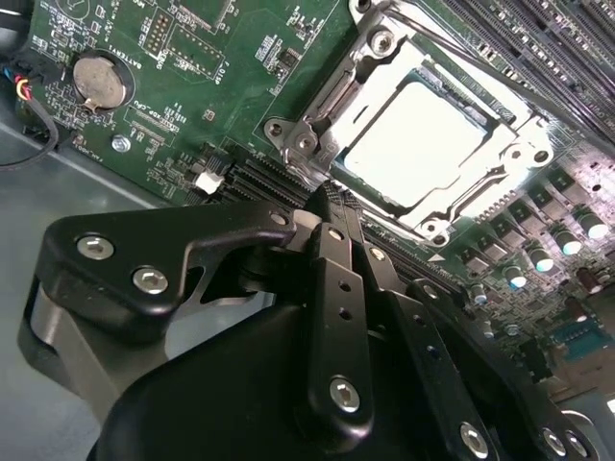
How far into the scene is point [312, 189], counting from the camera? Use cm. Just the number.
17.4

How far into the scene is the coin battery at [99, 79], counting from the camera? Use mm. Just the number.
144

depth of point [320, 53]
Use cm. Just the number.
13.9

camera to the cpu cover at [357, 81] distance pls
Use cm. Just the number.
13.8

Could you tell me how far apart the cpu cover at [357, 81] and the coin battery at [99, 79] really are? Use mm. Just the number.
98

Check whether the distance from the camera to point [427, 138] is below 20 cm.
yes

